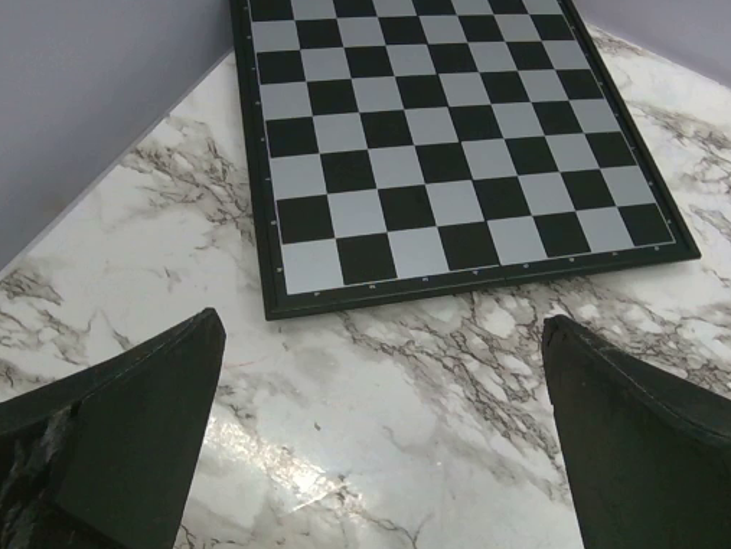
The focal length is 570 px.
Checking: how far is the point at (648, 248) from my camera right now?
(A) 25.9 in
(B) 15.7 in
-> (B) 15.7 in
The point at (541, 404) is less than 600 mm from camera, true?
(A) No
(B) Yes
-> (B) Yes
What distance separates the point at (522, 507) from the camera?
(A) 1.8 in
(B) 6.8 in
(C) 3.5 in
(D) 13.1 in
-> (D) 13.1 in
